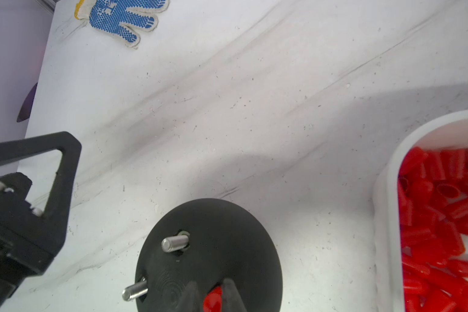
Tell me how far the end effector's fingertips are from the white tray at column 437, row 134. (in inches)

From the end effector fingertips to the white tray it is 7.4 inches.

